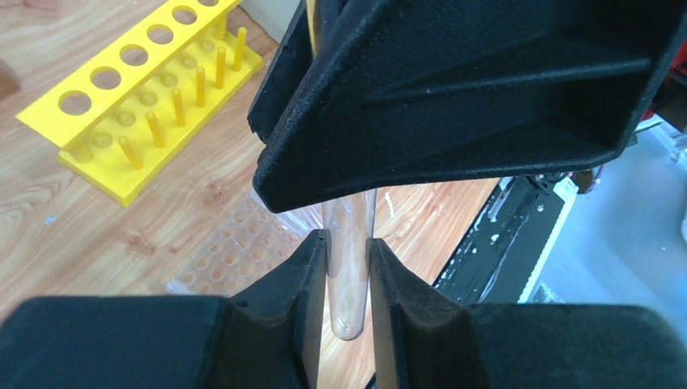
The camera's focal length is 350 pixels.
Question: I want to know the distance between the gripper fingertips and the yellow rack located at (146, 97).
a: 15.5 centimeters
b: 33.6 centimeters
Answer: b

